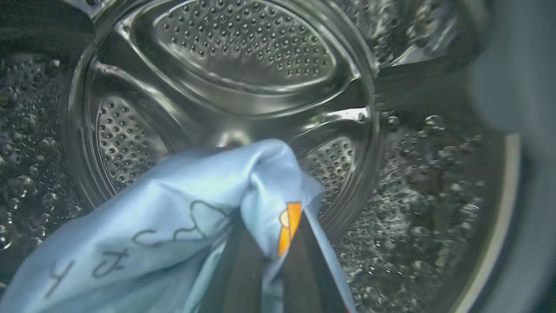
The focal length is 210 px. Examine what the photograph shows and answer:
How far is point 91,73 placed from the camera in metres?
0.287

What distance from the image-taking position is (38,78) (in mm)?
254

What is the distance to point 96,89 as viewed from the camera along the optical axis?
0.289 m
